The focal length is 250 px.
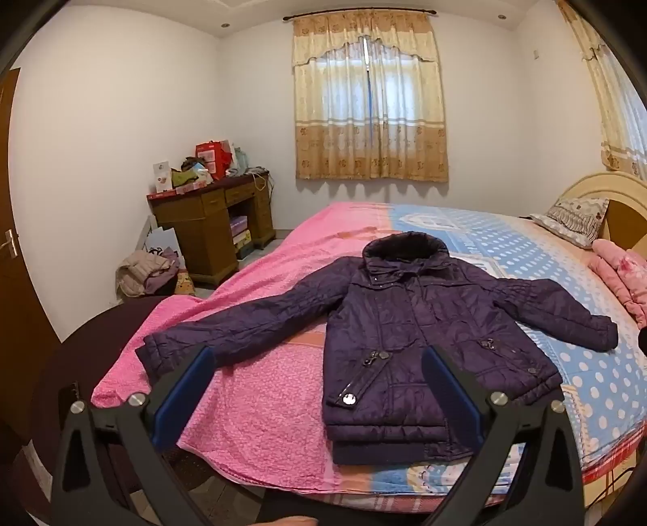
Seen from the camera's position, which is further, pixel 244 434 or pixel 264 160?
pixel 264 160

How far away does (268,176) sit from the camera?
2412 mm

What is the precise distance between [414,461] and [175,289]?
5.830 ft

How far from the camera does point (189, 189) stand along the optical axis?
4.785ft

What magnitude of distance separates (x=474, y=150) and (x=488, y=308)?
2145mm

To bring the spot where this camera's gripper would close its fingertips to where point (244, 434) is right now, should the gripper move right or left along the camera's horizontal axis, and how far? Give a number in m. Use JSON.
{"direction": "left", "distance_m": 0.103}

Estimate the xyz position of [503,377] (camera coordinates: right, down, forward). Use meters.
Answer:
(0.278, 0.150, 0.272)

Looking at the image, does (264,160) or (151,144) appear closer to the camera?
(151,144)

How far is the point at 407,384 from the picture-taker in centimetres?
31.6

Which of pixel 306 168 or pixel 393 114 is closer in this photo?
pixel 393 114

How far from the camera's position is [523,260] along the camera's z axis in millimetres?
696

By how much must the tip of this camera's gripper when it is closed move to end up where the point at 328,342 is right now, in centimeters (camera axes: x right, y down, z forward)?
(2.2, 7.9, 29.4)

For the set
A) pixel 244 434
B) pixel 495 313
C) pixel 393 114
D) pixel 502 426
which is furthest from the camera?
pixel 393 114

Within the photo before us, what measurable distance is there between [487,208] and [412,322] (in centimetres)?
224.9

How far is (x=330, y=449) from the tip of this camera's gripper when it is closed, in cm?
25.0

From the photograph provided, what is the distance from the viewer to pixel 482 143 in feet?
5.642

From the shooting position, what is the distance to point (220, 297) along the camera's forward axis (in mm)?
549

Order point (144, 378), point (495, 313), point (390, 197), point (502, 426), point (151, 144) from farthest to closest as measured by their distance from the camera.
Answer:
point (390, 197)
point (151, 144)
point (495, 313)
point (144, 378)
point (502, 426)

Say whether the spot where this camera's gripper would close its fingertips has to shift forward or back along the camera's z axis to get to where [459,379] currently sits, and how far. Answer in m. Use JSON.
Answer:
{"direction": "back", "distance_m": 0.050}

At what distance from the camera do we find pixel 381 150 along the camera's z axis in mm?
2000

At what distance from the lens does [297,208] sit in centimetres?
252.5

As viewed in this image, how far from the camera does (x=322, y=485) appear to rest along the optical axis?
0.796ft

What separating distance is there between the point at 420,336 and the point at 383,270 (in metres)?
0.231

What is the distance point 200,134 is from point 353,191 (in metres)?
1.653

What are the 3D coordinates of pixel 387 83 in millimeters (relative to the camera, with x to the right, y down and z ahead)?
(646, -1761, 1703)

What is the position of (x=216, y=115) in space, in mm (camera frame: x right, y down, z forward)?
(-1089, -1765, 2157)

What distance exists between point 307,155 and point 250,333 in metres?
2.180
